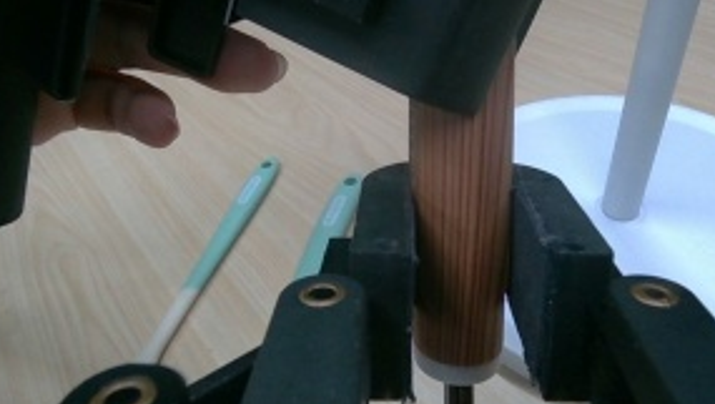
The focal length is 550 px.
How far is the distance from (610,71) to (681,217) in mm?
162

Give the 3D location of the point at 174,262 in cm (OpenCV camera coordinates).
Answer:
(-9.9, 3.3, 31.2)

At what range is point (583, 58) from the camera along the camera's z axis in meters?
0.398

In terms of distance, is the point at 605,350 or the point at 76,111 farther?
the point at 76,111

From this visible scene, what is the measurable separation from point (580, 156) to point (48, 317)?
298mm

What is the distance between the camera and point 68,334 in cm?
28.7

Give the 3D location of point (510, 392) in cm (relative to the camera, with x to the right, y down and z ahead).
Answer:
(6.3, 7.9, 22.3)

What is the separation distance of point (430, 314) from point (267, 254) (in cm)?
22.4

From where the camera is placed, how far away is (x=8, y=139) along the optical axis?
16.7 cm

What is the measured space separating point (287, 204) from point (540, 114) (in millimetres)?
168

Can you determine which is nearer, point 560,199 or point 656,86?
point 560,199

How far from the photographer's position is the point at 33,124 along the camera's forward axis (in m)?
0.175

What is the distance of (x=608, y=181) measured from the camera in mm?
260

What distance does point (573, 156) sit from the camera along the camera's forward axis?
0.304 meters

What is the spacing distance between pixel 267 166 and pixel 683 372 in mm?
320

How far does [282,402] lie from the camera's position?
53mm

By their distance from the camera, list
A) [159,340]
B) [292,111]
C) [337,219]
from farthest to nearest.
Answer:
1. [292,111]
2. [337,219]
3. [159,340]

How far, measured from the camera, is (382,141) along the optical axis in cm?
36.2

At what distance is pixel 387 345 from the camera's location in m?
0.074

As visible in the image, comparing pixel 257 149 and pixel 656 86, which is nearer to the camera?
pixel 656 86

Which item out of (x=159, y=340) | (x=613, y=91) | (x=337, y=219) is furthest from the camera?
(x=613, y=91)

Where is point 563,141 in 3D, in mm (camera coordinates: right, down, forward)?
(123, -36, 315)

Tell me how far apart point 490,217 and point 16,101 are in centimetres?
14.3
